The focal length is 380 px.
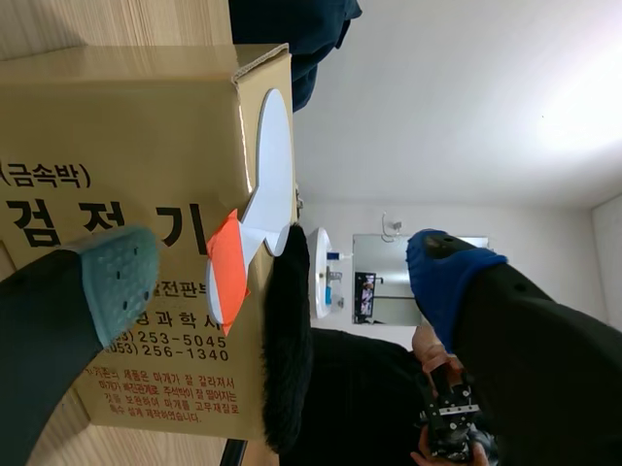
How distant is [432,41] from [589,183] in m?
1.437

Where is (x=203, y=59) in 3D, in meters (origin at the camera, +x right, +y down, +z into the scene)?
(-0.041, -0.062, 0.136)

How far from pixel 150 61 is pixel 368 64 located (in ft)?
4.334

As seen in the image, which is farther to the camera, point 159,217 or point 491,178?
point 491,178

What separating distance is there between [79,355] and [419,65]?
1.417 metres

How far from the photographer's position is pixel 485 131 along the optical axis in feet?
5.418

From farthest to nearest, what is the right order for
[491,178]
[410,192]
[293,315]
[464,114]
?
[410,192]
[491,178]
[464,114]
[293,315]

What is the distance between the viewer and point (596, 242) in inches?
91.36

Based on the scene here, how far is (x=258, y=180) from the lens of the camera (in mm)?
131

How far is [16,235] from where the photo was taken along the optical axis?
0.449ft

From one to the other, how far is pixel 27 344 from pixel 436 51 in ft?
4.554

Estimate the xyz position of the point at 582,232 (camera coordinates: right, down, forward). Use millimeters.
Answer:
(1669, 11, 2361)

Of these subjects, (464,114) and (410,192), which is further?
(410,192)

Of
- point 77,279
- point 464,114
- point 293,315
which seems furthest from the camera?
point 464,114

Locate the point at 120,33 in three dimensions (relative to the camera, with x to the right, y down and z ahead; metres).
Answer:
(-0.115, -0.115, 0.219)

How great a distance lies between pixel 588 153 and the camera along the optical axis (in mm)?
1753

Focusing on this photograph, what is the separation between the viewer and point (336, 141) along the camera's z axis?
6.074ft

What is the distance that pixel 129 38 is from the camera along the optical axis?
8.97 inches

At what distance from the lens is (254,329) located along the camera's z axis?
0.495 ft

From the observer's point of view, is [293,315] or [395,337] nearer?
[293,315]

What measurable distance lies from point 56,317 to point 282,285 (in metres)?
0.090

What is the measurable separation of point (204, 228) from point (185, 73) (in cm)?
4.9

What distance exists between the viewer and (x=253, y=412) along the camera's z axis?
176 millimetres
